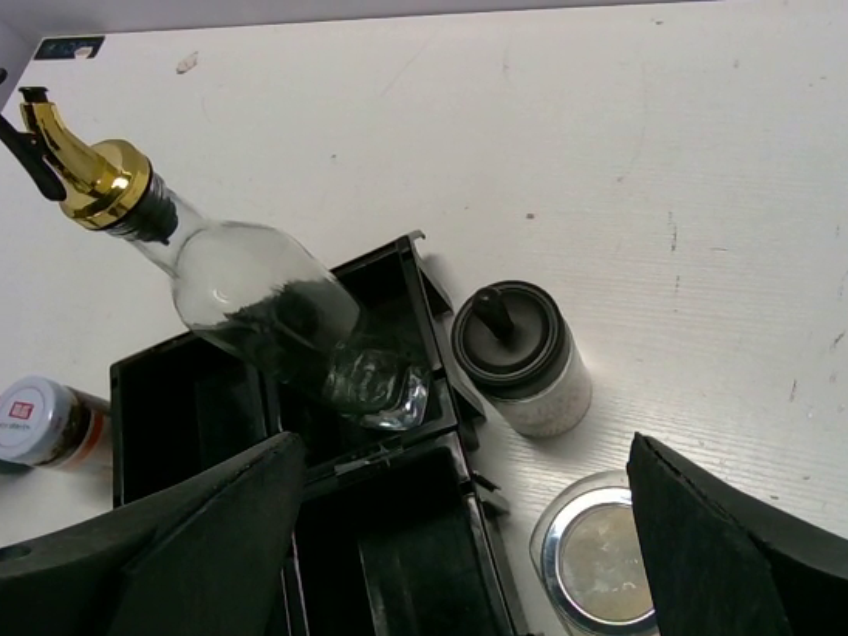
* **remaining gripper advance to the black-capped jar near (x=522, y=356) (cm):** 12.8
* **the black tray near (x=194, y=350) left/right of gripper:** left
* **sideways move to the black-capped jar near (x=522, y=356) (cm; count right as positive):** +2.1
